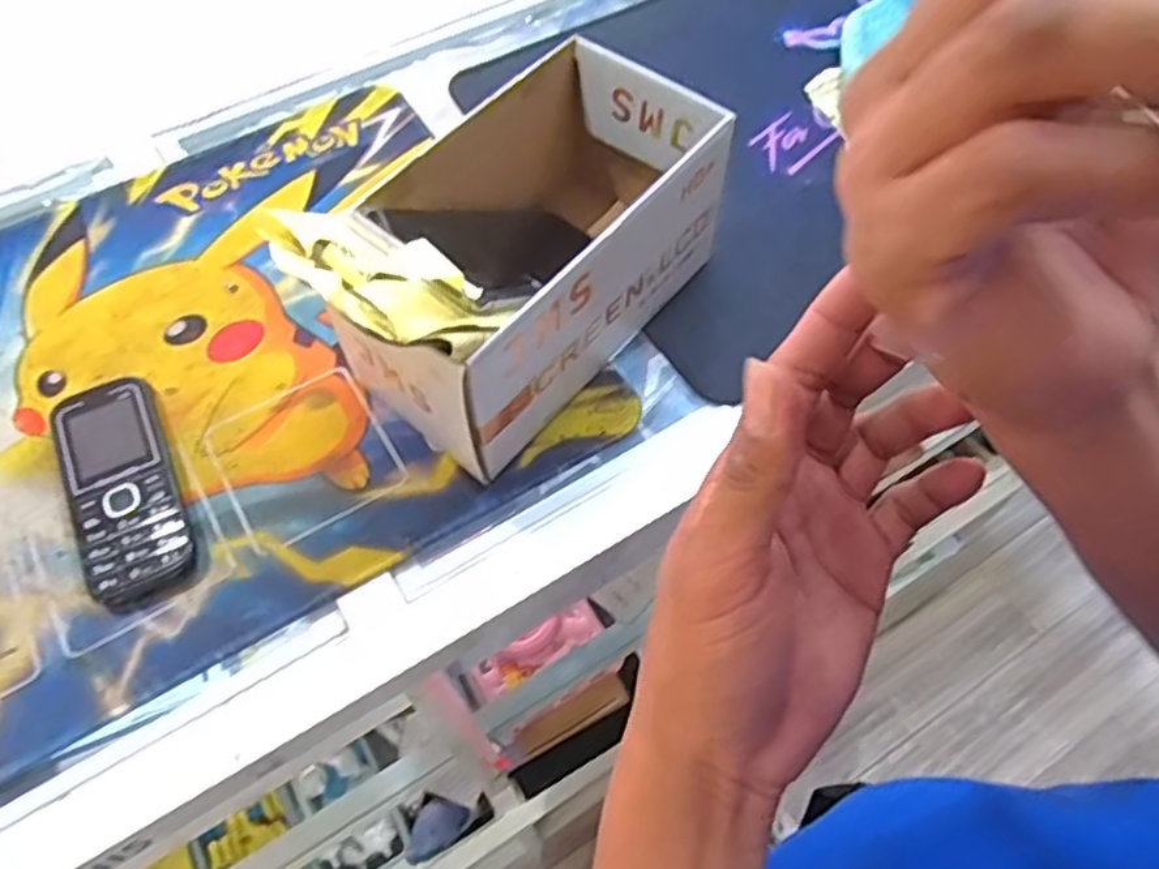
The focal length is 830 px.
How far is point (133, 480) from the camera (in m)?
0.372
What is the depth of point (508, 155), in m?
0.346
